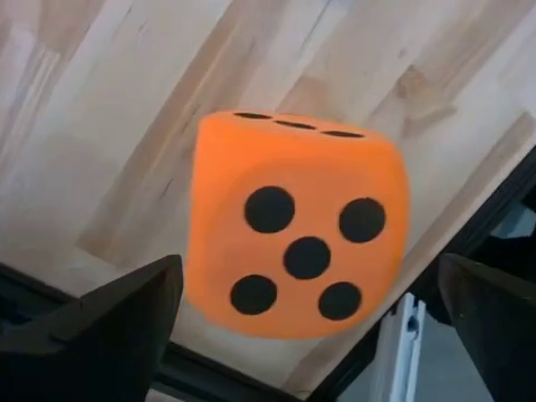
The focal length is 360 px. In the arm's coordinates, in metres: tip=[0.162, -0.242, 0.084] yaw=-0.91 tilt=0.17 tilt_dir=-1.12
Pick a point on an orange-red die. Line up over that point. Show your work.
Orange-red die: at (300, 200)
Where the gripper would land: (302, 244)
Error right in the picture ≈ -0.001 m
Error up in the picture ≈ 0.016 m
Picture right, in the arm's axes = (cos(yaw), sin(yaw)) = (cos(-0.91), sin(-0.91)) = (0.614, -0.790)
Picture up, in the arm's axes = (-sin(yaw), cos(yaw)) = (0.790, 0.614)
Move = error right × picture right + error up × picture up = -0.001 × (0.614, -0.790) + 0.016 × (0.790, 0.614) = (0.012, 0.011) m
New position = tip + move = (0.162, -0.242) + (0.012, 0.011) = (0.174, -0.231) m
Distance to move = √(0.012² + 0.011²) = 0.016 m
Lined up to begin with (within 0.02 m)? 0.016 < 0.02, so yes
